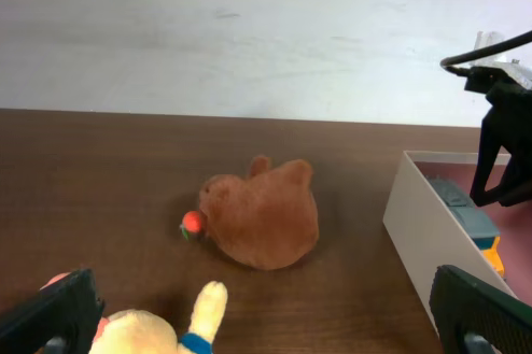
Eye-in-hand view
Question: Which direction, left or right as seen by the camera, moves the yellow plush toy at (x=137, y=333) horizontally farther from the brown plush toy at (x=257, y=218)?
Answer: Left

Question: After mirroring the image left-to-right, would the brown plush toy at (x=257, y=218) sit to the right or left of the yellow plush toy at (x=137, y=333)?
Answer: Left

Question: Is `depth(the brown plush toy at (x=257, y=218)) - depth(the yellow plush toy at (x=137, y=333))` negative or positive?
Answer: Positive

